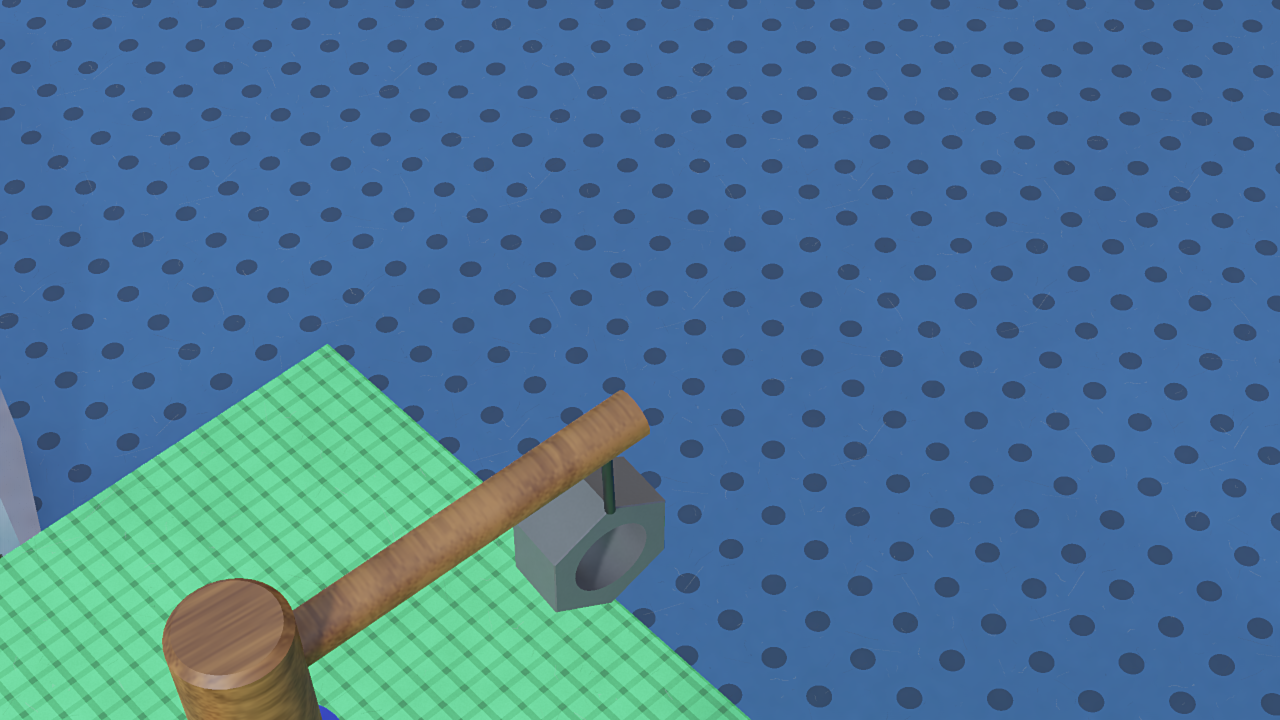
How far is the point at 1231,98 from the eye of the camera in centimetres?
227.1

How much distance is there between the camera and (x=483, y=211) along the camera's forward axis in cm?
219.0

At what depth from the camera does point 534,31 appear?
2.378m

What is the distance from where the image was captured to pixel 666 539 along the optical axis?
1.906m

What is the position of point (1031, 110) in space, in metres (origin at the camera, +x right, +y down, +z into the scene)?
(0.424, -0.270, 2.267)

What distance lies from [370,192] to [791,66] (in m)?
0.490

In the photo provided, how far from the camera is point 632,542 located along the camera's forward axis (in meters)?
0.502

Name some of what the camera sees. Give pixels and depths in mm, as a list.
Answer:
- nut (577,526): 481 mm

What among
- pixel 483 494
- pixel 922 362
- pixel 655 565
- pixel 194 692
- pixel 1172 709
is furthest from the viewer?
pixel 922 362

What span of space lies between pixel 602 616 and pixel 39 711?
27.2 centimetres

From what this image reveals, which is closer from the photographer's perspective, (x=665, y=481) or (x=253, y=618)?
(x=253, y=618)

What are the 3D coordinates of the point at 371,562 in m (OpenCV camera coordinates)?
(-0.056, 0.043, 0.440)

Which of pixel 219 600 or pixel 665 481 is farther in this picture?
pixel 665 481

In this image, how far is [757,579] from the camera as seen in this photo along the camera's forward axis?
187.4 centimetres

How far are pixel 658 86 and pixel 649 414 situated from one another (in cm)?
46.9

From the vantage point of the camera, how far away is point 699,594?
1.865 metres

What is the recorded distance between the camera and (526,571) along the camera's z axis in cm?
49.7

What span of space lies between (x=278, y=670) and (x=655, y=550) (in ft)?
0.382
